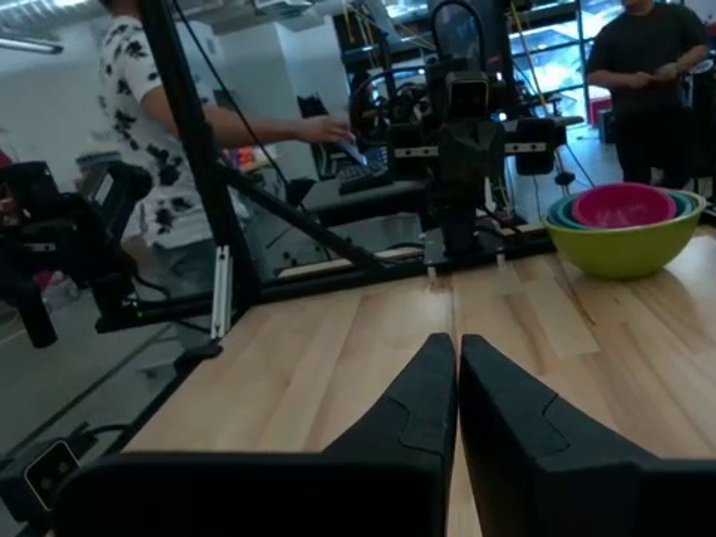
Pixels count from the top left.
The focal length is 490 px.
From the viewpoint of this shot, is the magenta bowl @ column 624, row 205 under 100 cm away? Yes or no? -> yes
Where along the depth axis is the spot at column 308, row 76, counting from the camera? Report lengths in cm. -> 477.2
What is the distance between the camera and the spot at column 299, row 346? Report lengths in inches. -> 24.2
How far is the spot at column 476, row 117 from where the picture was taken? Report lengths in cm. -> 56.2
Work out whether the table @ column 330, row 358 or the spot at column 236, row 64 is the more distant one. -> spot at column 236, row 64
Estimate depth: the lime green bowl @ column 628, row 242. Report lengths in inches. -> 20.5
